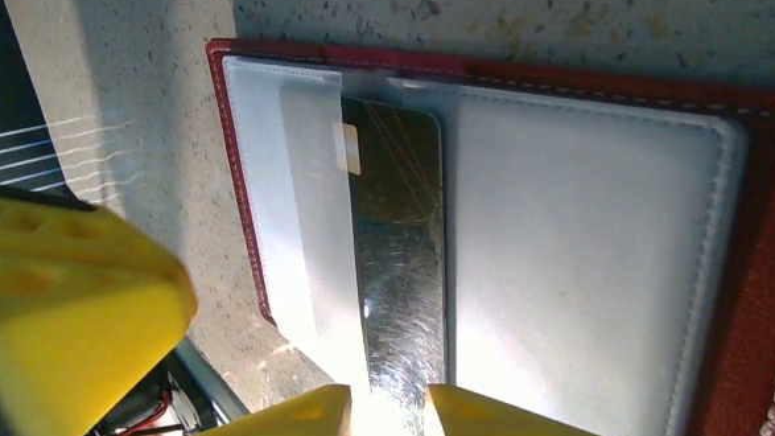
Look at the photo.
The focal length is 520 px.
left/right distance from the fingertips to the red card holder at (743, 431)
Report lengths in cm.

The lateral offset of the red card holder at (743, 431) from the gripper fingertips is 5.0cm right.

